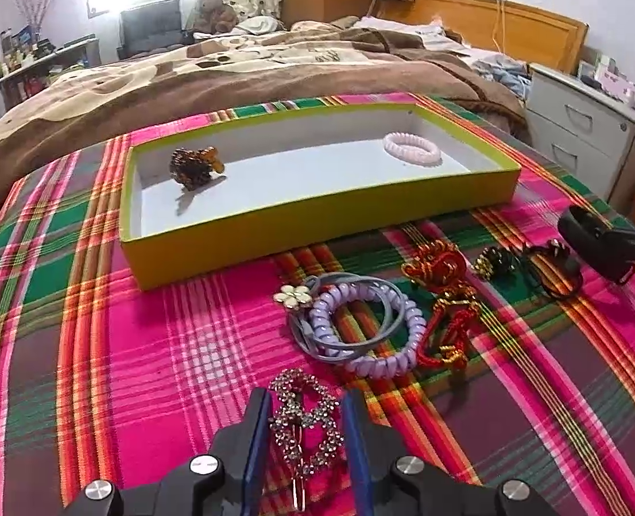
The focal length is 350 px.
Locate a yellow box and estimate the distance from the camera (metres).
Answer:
(313, 227), 0.197 metres

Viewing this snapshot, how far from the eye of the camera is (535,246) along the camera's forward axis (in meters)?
0.214

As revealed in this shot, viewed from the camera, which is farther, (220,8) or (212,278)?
(220,8)

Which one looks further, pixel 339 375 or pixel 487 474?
pixel 339 375

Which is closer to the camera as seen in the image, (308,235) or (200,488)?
(200,488)

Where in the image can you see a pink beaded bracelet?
[411, 149]

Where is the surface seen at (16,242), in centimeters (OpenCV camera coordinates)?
(-24.5, -2.3, 21.2)

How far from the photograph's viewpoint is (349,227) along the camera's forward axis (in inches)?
8.20

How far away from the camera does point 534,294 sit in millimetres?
182

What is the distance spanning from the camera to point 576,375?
0.139m

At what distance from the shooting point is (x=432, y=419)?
0.126m

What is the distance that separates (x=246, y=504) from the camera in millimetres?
60

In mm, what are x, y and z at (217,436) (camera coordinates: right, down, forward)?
(-26, 46, 82)

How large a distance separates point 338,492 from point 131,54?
282.1 cm

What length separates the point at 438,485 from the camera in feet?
0.204

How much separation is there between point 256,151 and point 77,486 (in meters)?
0.281

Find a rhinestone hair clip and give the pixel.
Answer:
(304, 425)

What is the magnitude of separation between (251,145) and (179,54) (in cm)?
122.9

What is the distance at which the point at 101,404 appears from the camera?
0.124m

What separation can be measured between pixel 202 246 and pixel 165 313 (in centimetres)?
3.9
